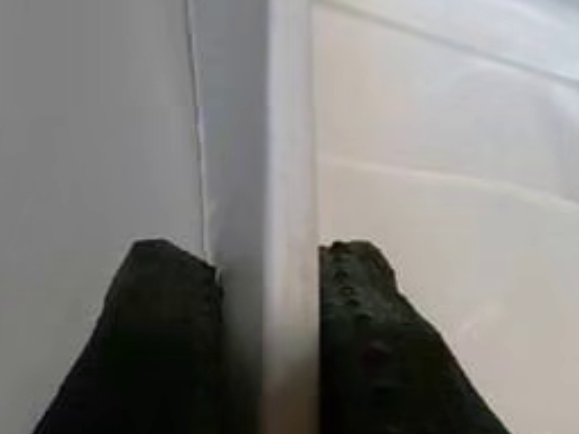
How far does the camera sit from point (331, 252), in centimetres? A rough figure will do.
Around 9 centimetres.
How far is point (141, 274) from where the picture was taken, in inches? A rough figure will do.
I'd say 3 inches.
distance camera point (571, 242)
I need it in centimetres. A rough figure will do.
Somewhere near 15 centimetres.
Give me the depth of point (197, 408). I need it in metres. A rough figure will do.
The camera is 0.06 metres from point (197, 408).
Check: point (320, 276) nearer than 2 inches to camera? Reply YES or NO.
NO
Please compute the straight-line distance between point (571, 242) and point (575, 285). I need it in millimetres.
approx 8 millimetres
